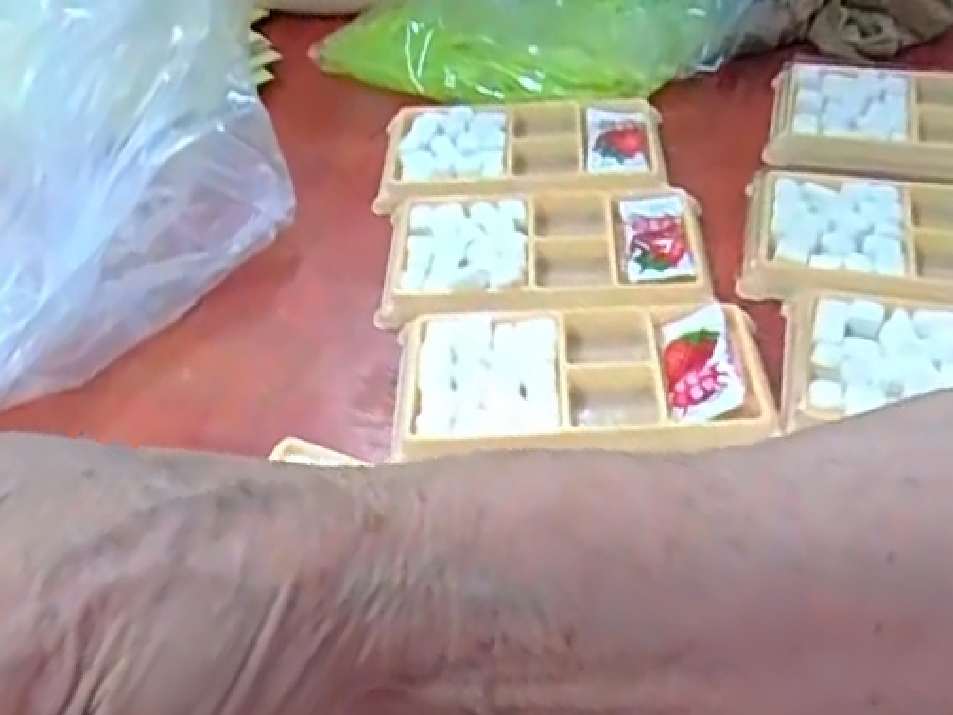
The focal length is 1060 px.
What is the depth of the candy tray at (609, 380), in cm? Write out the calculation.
Edge pixels: (397, 385), (766, 373)
True size ≈ 13.8 cm
Size in pixels = √((766 − 397)² + (385 − 373)²) = 369 px
Depth = focal length × true size ÷ size in pixels = 1060 × 13.8 ÷ 369 = 39.6 cm
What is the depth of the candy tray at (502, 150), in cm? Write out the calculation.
Edge pixels: (383, 165), (659, 135)
True size ≈ 13.7 cm
Size in pixels = √((659 − 383)² + (165 − 135)²) = 278 px
Depth = focal length × true size ÷ size in pixels = 1060 × 13.7 ÷ 278 = 52.2 cm
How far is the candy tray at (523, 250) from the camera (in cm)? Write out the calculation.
Edge pixels: (386, 267), (703, 237)
True size ≈ 13.8 cm
Size in pixels = √((703 − 386)² + (267 − 237)²) = 318 px
Depth = focal length × true size ÷ size in pixels = 1060 × 13.8 ÷ 318 = 46.0 cm
